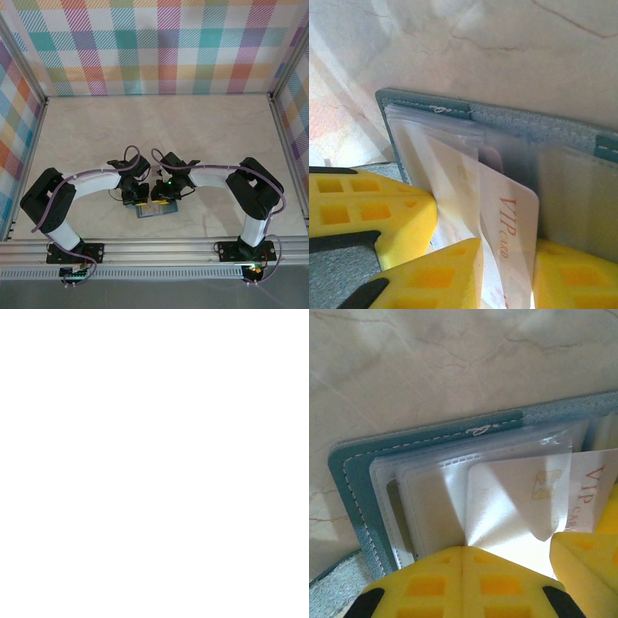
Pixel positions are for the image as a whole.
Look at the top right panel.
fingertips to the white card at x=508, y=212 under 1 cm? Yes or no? No
